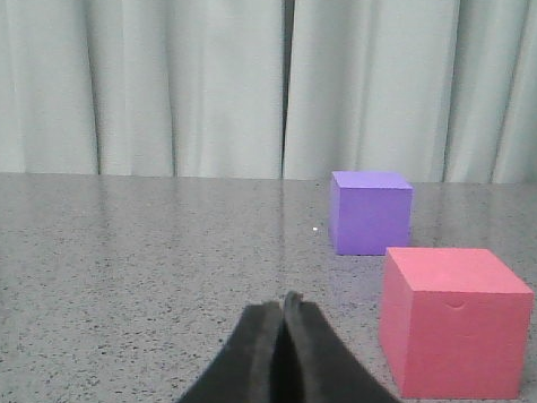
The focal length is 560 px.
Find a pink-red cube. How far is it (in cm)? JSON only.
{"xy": [453, 320], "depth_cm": 27.4}
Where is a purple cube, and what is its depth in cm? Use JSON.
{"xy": [370, 212], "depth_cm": 46.5}
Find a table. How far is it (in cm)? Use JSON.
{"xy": [87, 303], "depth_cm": 37.9}
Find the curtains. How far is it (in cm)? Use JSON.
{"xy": [121, 67], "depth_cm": 68.3}
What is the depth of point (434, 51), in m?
0.658
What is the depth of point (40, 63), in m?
0.666
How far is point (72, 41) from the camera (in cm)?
66.2
